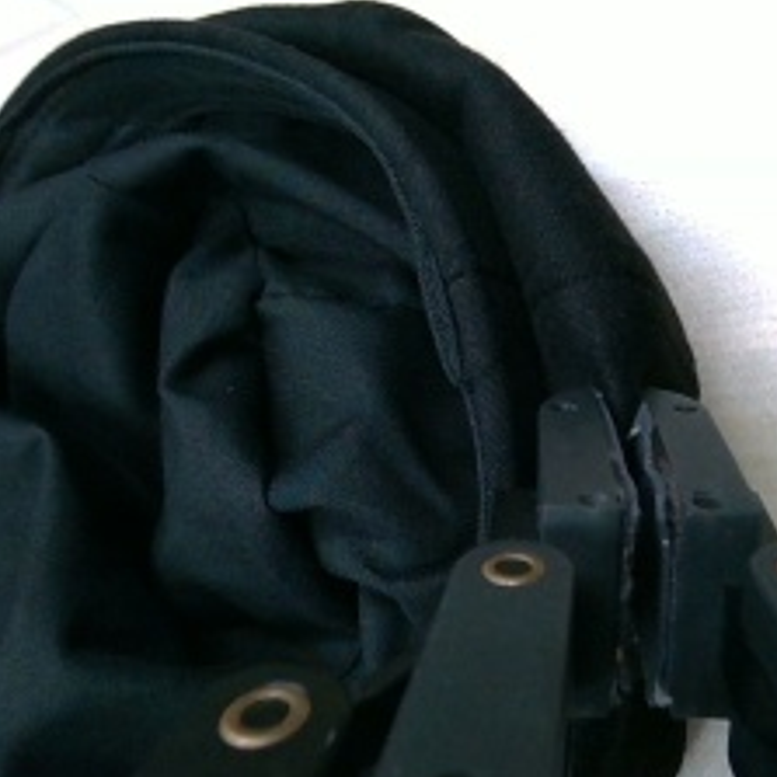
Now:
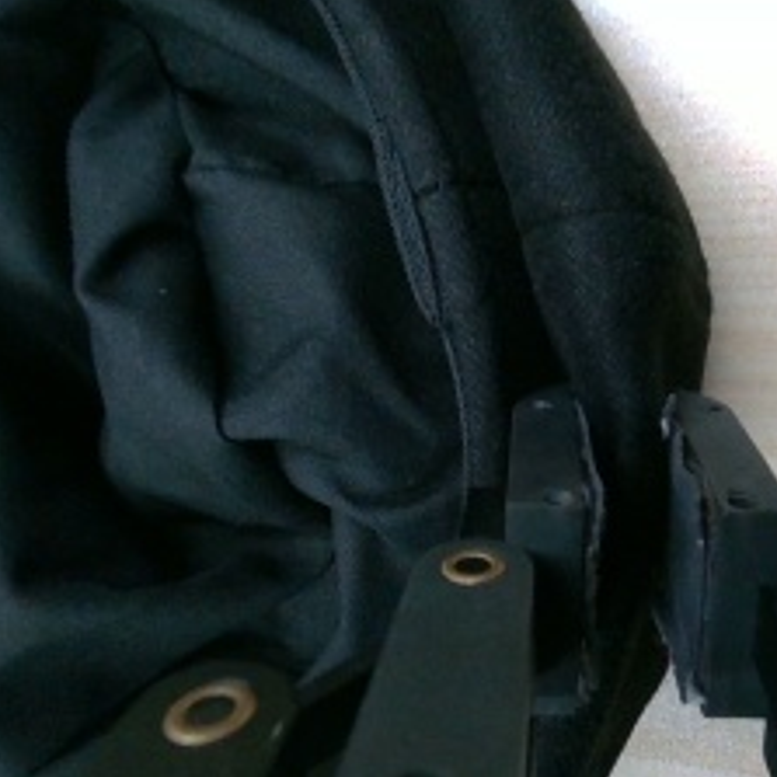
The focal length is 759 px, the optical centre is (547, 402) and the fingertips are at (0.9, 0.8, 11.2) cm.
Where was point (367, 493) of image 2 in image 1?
[392, 567]
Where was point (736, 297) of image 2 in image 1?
[724, 390]
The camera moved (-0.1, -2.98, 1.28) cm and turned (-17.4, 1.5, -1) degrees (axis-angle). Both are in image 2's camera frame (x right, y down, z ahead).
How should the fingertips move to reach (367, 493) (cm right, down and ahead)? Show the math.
In image 1: (392, 567)
Lens distortion: small
Corrected for the turn = (392, 567) rotated by (17.4, -1.5, 1) degrees = (373, 331)
Parallax in y = 331 - 493 = -162 px
Pixels from centre = 331 - 402 = -71 px
Depth = (focal length * move down - pixels from centre * move ahead) / parallax = (759 * (-2.98) - (-71) * 1.28) / (-162) = (-2261.82 - (-90.88)) / (-162) = -2170.94 / (-162) = 13.4 cm
Right of the camera = (x - centre x) * depth / focal length = (367 - 547) * 13.4 / 759 = -3.2 cm
Down from the camera = (y - centre y) * depth / focal length = (493 - 402) * 13.4 / 759 = 1.6 cm
From the fingertips = (right, down, depth) - fingertips = (-3.2, 1.6, 13.4) - (0.9, 0.8, 11.2) = (-4.1, 0.8, 2.2) cm
Between the fingers? no
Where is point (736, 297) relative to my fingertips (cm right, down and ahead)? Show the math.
In image 1: (724, 390)
Lens distortion: small
Corrected for the turn = (724, 390) rotated by (17.4, -1.5, 1) degrees = (714, 155)
Parallax in y = 155 - 297 = -142 px
Pixels from centre = 155 - 402 = -247 px
Depth = (focal length * move down - pixels from centre * move ahead) / parallax = (759 * (-2.98) - (-247) * 1.28) / (-142) = (-2261.82 - (-316.16)) / (-142) = -1945.66 / (-142) = 13.7 cm
Right of the camera = (x - centre x) * depth / focal length = (736 - 547) * 13.7 / 759 = 3.4 cm
Down from the camera = (y - centre y) * depth / focal length = (297 - 402) * 13.7 / 759 = -1.9 cm
From the fingertips = (right, down, depth) - fingertips = (3.4, -1.9, 13.7) - (0.9, 0.8, 11.2) = (2.5, -2.7, 2.5) cm
Between the fingers? no
